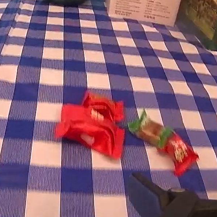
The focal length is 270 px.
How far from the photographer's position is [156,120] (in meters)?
0.305

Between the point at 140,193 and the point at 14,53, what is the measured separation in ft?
0.931

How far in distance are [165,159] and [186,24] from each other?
0.356 metres

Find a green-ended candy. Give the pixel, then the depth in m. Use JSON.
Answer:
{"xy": [149, 129], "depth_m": 0.277}

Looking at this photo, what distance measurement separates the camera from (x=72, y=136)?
251mm

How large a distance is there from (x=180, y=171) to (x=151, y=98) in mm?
106

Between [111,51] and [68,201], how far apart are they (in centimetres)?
24.2

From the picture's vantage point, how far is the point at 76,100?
0.301 m

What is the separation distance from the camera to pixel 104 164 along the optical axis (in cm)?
24.8

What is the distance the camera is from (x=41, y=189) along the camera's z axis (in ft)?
0.709

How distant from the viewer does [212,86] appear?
1.235ft

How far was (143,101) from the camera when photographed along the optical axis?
1.057 ft

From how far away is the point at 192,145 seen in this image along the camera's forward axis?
0.288 meters

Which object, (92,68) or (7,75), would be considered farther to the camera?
(92,68)

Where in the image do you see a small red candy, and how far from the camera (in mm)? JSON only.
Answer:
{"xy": [179, 153], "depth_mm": 256}

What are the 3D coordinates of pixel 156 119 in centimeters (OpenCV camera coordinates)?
(5.5, 1.3, 30.6)

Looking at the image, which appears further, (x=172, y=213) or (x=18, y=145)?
(x=18, y=145)

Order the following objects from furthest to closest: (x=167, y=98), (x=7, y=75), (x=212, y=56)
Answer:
1. (x=212, y=56)
2. (x=167, y=98)
3. (x=7, y=75)

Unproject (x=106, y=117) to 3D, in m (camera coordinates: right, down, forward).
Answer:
(-0.002, 0.009, 0.282)
